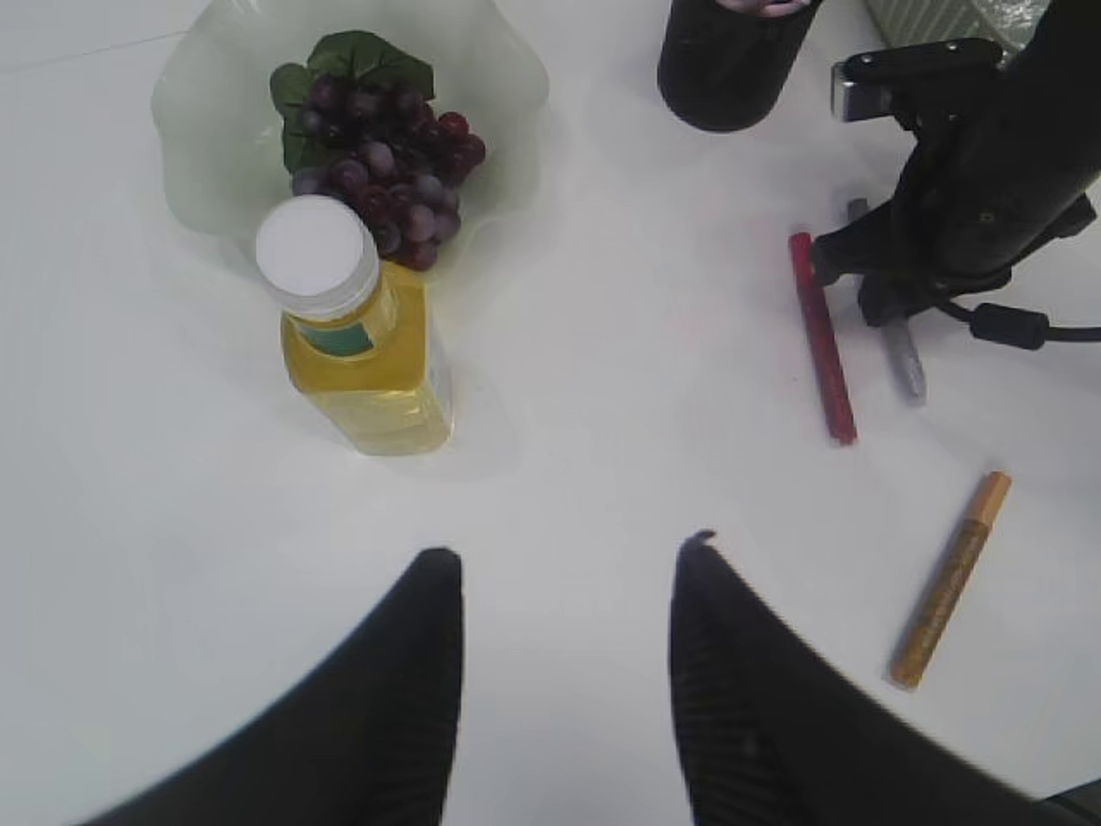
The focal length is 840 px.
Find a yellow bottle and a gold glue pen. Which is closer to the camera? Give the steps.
Yellow bottle: at (353, 336), depth ≈ 32.1 cm
Gold glue pen: at (950, 577), depth ≈ 44.8 cm
Comparison: 32.1 < 44.8
Closer: yellow bottle
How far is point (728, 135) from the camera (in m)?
0.53
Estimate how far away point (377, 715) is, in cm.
7.7
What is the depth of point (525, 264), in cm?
50.7
